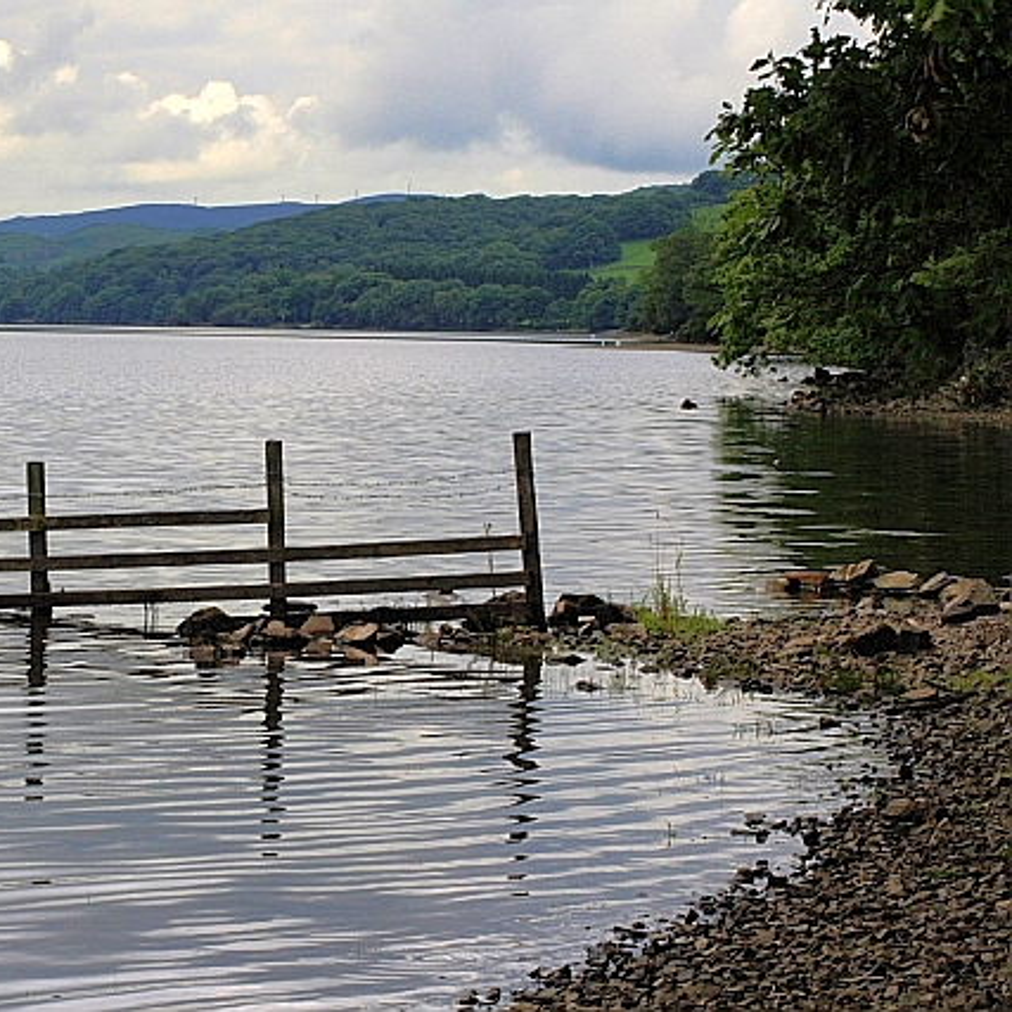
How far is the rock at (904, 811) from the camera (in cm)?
1378.1
